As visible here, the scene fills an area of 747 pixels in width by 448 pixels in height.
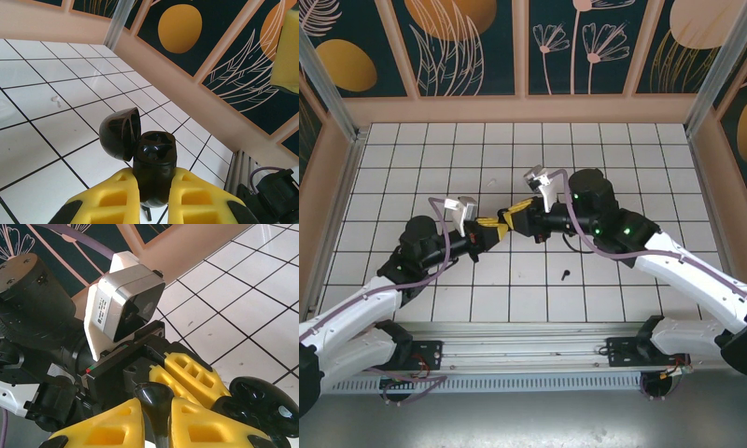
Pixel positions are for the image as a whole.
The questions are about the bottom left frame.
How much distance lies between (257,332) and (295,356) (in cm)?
8.2

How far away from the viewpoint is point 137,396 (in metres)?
0.09

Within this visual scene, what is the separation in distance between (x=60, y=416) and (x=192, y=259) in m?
0.60

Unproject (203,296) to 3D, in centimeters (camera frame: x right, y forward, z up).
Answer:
(13.7, 57.8, 10.1)

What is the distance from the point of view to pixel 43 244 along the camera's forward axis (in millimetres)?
560

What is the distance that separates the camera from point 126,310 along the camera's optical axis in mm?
132

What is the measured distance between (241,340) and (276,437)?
34.0 cm

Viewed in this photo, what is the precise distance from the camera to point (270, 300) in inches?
18.71

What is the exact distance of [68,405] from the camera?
1.351ft

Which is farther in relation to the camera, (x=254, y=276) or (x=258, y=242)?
(x=258, y=242)

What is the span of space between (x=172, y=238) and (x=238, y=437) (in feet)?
2.30

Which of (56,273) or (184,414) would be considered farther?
(56,273)

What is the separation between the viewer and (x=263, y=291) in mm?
498

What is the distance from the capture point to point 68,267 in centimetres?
61.3

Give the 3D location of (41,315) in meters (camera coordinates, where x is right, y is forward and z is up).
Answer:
(-0.088, 0.186, 0.017)

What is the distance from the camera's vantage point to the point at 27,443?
55.1cm

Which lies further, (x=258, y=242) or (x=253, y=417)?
(x=258, y=242)
